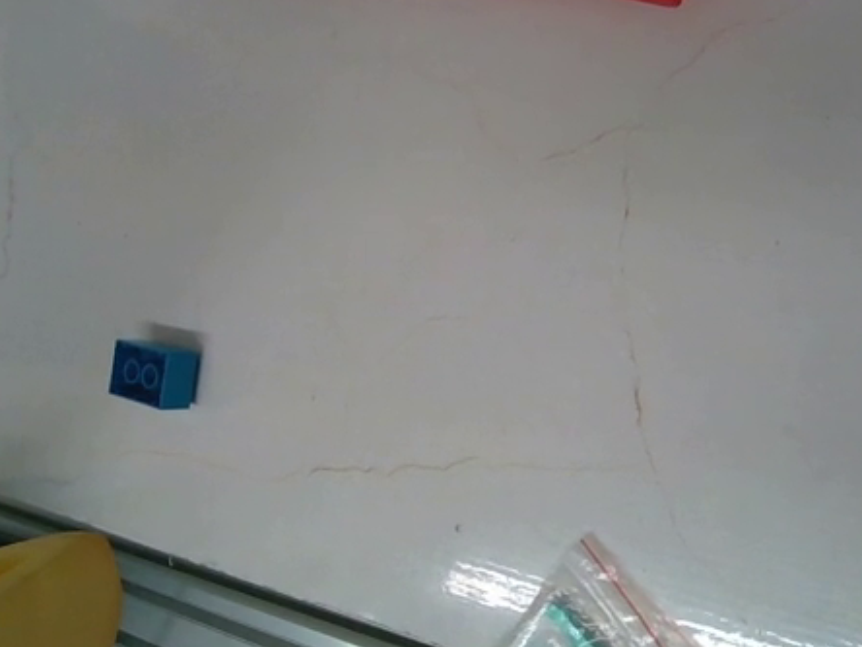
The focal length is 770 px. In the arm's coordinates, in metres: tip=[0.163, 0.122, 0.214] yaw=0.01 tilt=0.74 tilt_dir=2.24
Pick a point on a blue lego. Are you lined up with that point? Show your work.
Blue lego: pixel (154, 374)
Where the gripper would land if lowered vertically: (773, 447)
Offset right in the image ≈ -0.315 m
Offset up in the image ≈ 0.023 m
Image right, in the arm's axes = (cos(yaw), sin(yaw)) = (cos(0.01), sin(0.01)) = (1.000, 0.010)
Image up, in the arm's axes = (-sin(yaw), cos(yaw)) = (-0.010, 1.000)
Move = offset right × image right + offset up × image up = -0.315 × (1.000, 0.010) + 0.023 × (-0.010, 1.000) = (-0.315, 0.020) m
New position = tip + move = (0.163, 0.122) + (-0.315, 0.020) = (-0.152, 0.142) m
Length of the move = √((-0.315)² + 0.020²) = 0.316 m
Lined up (within 0.02 m)? 0.316 ≥ 0.02, so no
